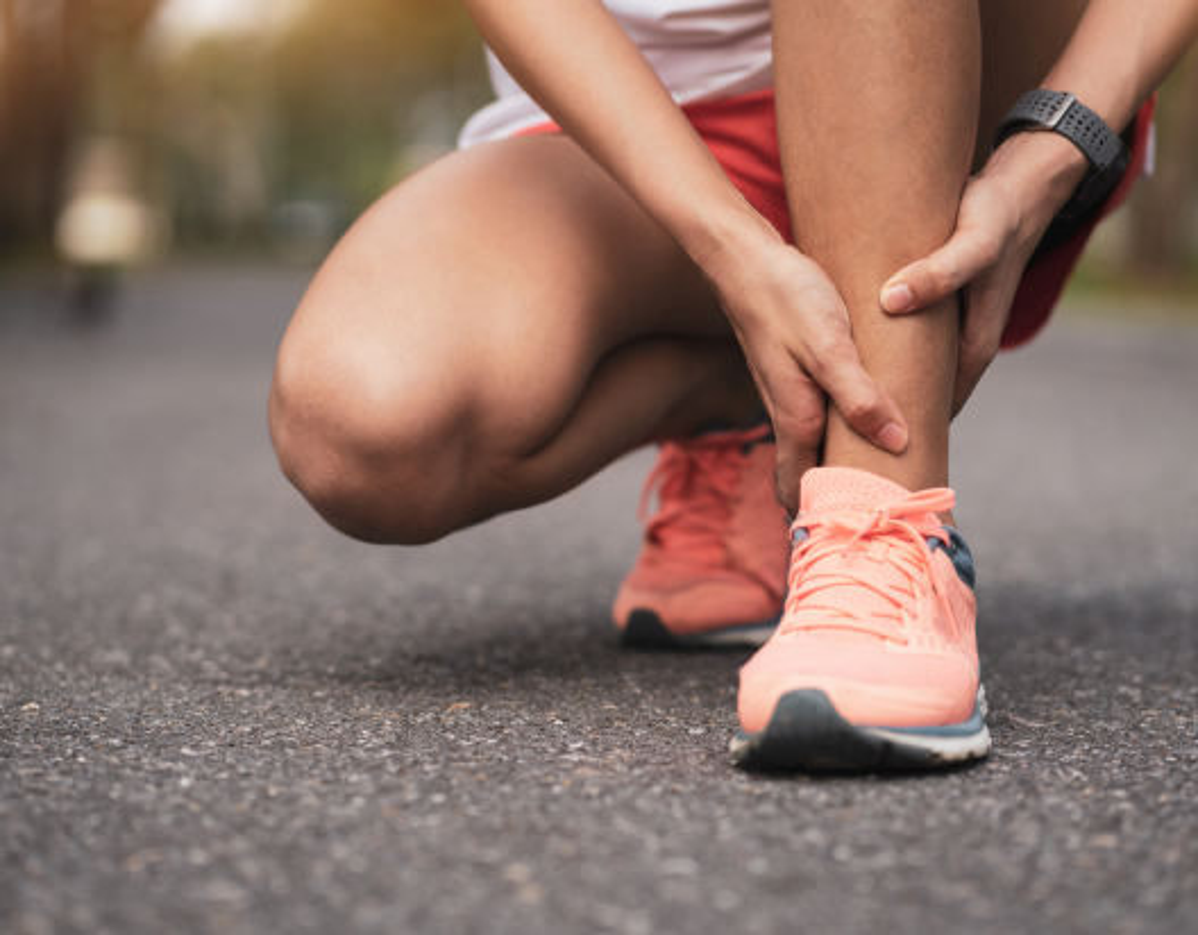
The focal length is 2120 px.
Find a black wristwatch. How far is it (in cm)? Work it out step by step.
Pixel: (1078, 135)
Edges: (1026, 94), (1115, 184)
Size in pixels = √((1115 - 1026)² + (184 - 94)²) = 127 px
Physical size ≈ 5.7 cm
Distance = focal length × physical size / size in pixels = 2120 × 5.7 / 127 = 95.1 cm
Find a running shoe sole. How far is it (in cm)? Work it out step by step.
Pixel: (851, 743)
Edges: (734, 738), (988, 740)
Size in pixels = √((988 - 734)² + (740 - 738)²) = 254 px
Physical size ≈ 10.3 cm
Distance = focal length × physical size / size in pixels = 2120 × 10.3 / 254 = 86.0 cm
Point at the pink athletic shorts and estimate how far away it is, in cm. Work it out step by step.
Pixel: (765, 194)
Edges: (525, 130), (1083, 243)
Size in pixels = √((1083 - 525)² + (243 - 130)²) = 569 px
Physical size ≈ 29.6 cm
Distance = focal length × physical size / size in pixels = 2120 × 29.6 / 569 = 110.3 cm
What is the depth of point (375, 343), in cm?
96.8
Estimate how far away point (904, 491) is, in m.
0.914
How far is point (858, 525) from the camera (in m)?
0.904
